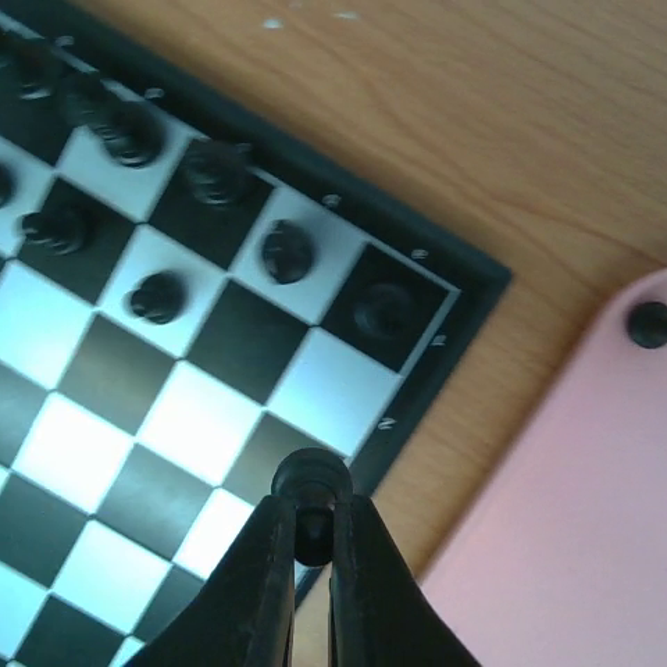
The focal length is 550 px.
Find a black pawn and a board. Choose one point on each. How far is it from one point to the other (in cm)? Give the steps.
Black pawn: at (655, 327), depth ≈ 17.2 cm
Board: at (71, 450), depth ≈ 18.0 cm
Difference in the image plane ≈ 19.4 cm
Depth difference = 18.0 - 17.2 = 0.8 cm
Total distance = sqrt(difference in the image plane^2 + depth difference^2) = sqrt(19.4^2 + 0.8^2) = 19.4 cm
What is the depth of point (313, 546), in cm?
8.7
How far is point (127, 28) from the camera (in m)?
0.179
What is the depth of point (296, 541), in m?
0.088
